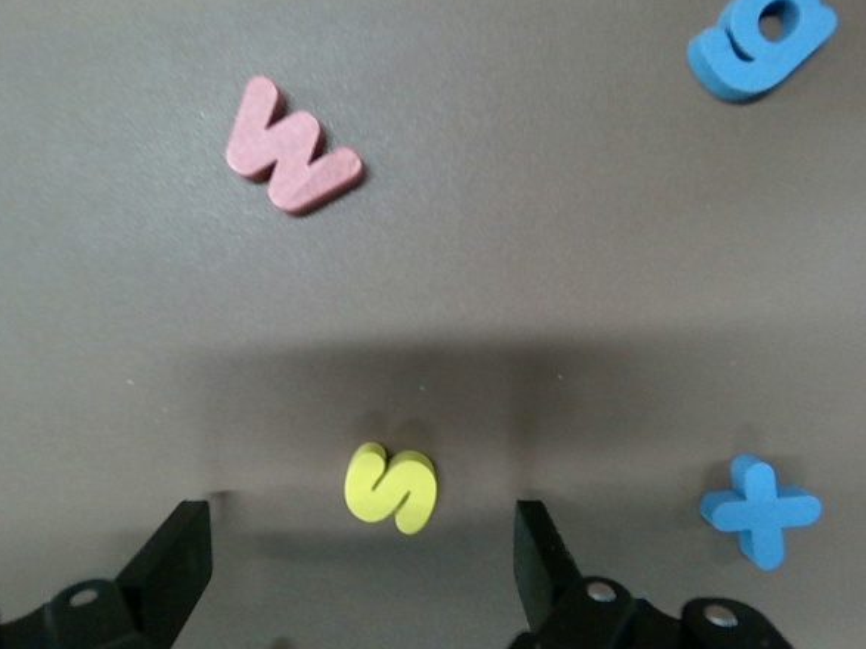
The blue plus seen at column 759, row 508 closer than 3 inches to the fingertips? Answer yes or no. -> no
